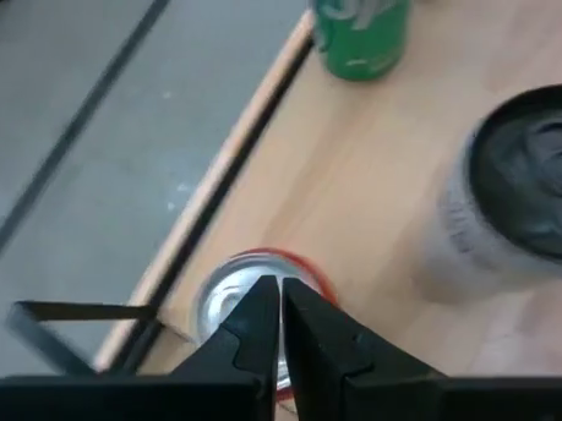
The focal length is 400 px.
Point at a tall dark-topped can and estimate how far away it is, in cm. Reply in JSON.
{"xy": [532, 227], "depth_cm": 10.7}
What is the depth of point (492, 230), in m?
0.11
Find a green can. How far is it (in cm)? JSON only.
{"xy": [360, 25], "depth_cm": 24.1}
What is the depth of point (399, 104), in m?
0.28
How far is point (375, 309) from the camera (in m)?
0.26
